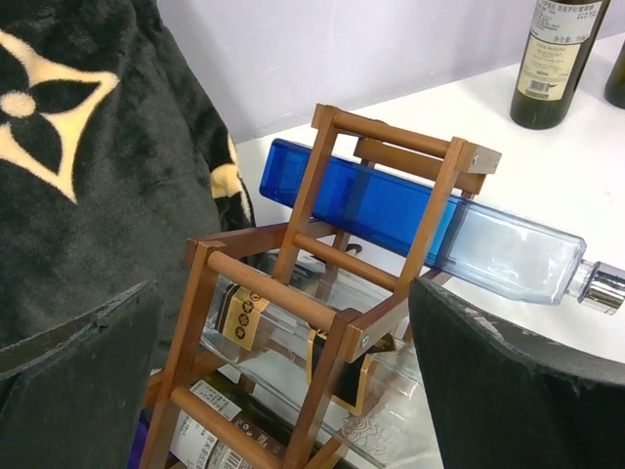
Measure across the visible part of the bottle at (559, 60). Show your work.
Real size ≈ 7.3 cm
Endpoints: (525, 47), (582, 69)
Apparent size = √((582 - 525)² + (69 - 47)²) = 61 px
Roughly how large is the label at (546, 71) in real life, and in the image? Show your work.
Real size ≈ 7.1 cm
Endpoints: (539, 98), (554, 44)
Apparent size = √((554 - 539)² + (98 - 44)²) = 56 px
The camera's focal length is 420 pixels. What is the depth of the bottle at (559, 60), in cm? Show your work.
Distance = focal length · real size / apparent size = 420 · 7.3 / 61 = 50.3 cm
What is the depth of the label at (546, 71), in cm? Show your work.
Distance = focal length · real size / apparent size = 420 · 7.1 / 56 = 53.2 cm
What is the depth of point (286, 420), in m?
0.313
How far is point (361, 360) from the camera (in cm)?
26.1
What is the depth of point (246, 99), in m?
0.674
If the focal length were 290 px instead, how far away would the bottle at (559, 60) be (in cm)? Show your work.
Distance = focal length · real size / apparent size = 290 · 7.3 / 61 = 34.7 cm
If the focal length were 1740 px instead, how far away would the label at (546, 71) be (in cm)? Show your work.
Distance = focal length · real size / apparent size = 1740 · 7.1 / 56 = 220.6 cm
